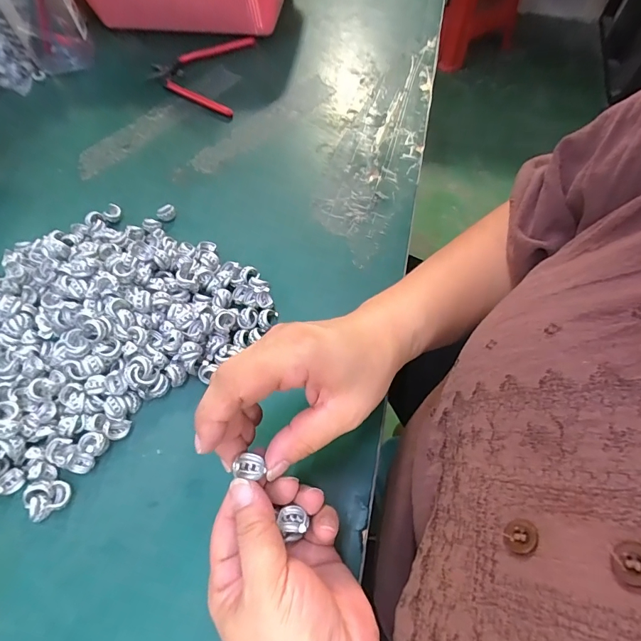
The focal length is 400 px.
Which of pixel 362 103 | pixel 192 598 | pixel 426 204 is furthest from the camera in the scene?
pixel 426 204

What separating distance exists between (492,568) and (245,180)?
15.30 inches

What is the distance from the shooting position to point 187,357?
0.305m

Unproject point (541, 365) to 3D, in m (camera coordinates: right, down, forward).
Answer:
(0.101, 0.021, 0.182)

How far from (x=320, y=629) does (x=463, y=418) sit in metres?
0.119

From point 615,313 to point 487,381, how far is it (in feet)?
0.209

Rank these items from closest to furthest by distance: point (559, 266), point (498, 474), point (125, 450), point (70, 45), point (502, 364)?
1. point (498, 474)
2. point (502, 364)
3. point (559, 266)
4. point (125, 450)
5. point (70, 45)

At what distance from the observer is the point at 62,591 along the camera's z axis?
9.99 inches

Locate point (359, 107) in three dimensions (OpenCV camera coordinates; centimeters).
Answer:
(4.6, -25.3, 47.3)

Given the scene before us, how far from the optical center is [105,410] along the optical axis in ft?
0.956

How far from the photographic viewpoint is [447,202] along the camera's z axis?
1.406 meters

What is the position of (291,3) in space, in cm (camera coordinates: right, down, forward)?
(-4.3, -46.4, 58.2)

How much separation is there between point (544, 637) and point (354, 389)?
0.120 m

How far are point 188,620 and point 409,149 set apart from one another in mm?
456

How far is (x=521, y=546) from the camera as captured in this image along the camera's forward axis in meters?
0.154

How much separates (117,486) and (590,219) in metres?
0.354

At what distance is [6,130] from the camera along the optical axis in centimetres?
45.9

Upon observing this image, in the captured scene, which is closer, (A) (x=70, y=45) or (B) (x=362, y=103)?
(B) (x=362, y=103)

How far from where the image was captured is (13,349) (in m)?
0.316

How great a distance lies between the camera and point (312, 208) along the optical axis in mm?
401

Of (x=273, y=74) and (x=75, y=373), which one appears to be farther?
(x=273, y=74)

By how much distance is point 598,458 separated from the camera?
0.152 meters

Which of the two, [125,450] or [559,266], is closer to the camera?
[559,266]
